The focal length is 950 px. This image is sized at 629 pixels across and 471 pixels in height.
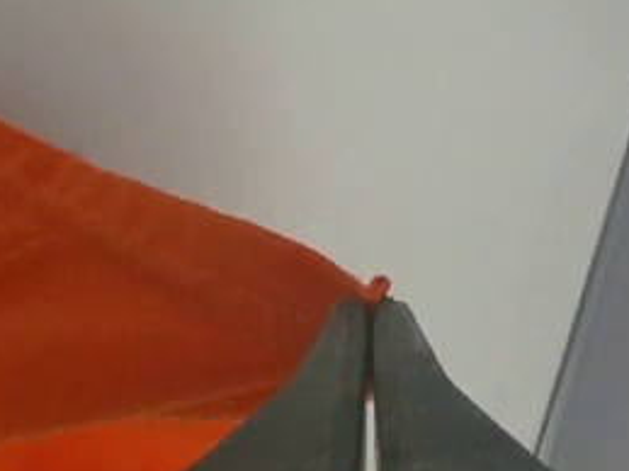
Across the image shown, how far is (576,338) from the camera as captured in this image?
556 mm

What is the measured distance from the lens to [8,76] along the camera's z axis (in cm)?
38.2

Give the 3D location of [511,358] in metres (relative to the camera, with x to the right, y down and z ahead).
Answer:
(0.106, 0.066, 0.506)

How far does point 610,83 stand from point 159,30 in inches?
10.16

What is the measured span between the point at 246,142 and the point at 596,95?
208 mm

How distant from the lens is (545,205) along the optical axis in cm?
50.6

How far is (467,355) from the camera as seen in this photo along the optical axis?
494 millimetres

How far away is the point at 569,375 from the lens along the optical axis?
557mm

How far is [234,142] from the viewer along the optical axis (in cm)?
42.6

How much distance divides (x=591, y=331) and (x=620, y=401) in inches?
1.89

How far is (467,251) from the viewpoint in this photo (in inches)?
19.19

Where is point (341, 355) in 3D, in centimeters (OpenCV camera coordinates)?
(0.3, 1.4, 11.3)

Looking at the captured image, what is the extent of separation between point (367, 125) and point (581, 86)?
0.136 metres

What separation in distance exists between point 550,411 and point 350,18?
255mm

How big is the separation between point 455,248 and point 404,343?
0.370m

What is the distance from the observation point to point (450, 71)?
472 millimetres

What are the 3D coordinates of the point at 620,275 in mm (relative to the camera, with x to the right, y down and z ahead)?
(187, 24, 569)

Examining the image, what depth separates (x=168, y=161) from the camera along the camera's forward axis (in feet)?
1.352
